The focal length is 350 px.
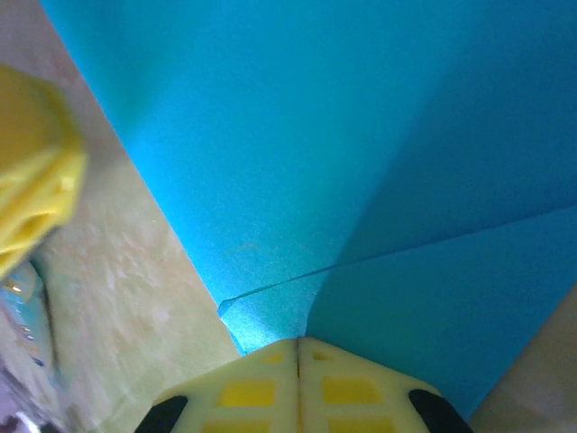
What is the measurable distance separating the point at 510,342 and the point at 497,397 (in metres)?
0.013

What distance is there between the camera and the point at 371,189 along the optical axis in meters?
0.068

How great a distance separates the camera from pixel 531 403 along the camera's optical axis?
0.062 m

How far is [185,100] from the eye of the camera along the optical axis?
3.59 inches

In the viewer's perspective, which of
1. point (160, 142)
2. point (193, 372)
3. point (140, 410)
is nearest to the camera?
point (160, 142)

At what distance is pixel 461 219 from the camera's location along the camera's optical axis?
0.195 feet

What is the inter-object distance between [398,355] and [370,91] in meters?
0.054

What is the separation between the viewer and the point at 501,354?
62mm

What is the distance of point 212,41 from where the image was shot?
80 millimetres

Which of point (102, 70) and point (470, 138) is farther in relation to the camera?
point (102, 70)

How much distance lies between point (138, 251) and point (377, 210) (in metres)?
0.102

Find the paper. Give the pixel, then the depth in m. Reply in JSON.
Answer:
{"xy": [297, 135], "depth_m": 0.074}

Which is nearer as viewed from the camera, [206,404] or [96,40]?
[206,404]

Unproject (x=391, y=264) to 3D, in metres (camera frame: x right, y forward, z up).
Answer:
(0.020, 0.070, -0.009)

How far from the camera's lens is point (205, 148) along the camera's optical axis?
0.092 meters

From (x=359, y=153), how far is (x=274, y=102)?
22 mm

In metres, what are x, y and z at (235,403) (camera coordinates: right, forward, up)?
(-0.012, 0.073, -0.039)

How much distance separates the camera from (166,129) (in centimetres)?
10.0
